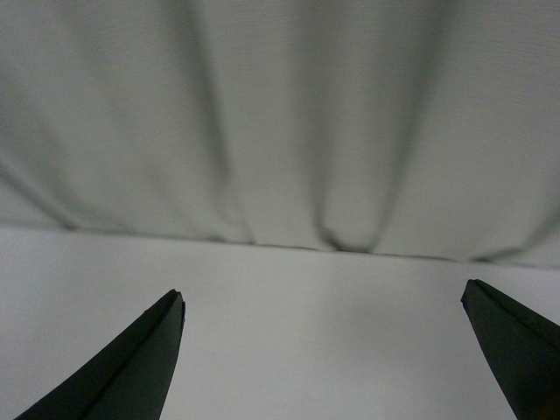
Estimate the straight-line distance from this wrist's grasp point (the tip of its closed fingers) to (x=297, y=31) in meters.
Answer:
0.122

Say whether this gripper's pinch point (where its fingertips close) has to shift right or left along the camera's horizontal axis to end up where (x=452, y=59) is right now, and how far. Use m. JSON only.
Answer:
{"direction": "right", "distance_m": 0.072}

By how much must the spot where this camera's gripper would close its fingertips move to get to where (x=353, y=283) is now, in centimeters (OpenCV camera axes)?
(6.6, 4.8, 25.5)

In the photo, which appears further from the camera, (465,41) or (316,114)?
(316,114)

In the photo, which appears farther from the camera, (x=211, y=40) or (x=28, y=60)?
(x=28, y=60)

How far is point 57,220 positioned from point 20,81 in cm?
23.5

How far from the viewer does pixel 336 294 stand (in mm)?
349

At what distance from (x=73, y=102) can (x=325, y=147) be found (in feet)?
0.555

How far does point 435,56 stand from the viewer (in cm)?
17.0

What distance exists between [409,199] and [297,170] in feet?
0.287

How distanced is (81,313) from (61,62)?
25.3cm

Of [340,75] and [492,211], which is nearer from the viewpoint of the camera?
[340,75]

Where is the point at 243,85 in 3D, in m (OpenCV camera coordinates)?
(-0.019, -0.068, 0.183)

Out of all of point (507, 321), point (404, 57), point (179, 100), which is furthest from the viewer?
point (179, 100)

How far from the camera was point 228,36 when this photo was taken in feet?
0.527

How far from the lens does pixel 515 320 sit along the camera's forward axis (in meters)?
0.080

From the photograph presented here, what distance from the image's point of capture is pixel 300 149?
0.223 m

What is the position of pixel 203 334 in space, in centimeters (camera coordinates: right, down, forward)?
(-7.3, 11.5, 33.1)

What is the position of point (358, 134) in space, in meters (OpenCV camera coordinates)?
(0.050, -0.052, 0.225)

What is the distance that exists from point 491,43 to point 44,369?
0.415m

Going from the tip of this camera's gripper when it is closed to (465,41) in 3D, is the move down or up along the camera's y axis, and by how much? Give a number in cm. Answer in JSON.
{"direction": "up", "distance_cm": 9.8}

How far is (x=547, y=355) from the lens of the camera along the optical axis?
0.072m

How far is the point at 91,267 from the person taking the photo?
38.7cm

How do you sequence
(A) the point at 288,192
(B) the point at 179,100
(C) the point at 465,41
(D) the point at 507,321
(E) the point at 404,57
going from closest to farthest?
(D) the point at 507,321
(C) the point at 465,41
(E) the point at 404,57
(B) the point at 179,100
(A) the point at 288,192

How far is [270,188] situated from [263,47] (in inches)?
4.63

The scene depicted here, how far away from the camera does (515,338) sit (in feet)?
0.264

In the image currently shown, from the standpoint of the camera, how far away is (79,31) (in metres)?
0.186
